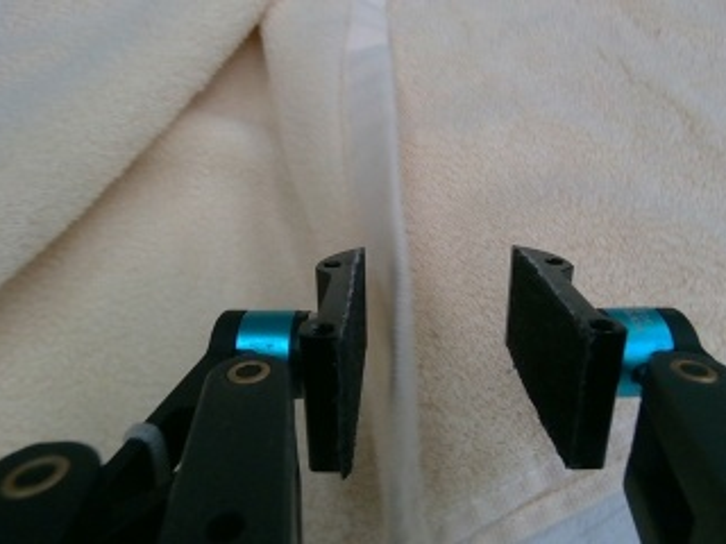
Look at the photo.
The spot at pixel (477, 495) is at a depth of 120 mm.
The spot at pixel (513, 508) is at a depth of 119 mm.
The spot at pixel (103, 73) is at a depth of 162 mm.
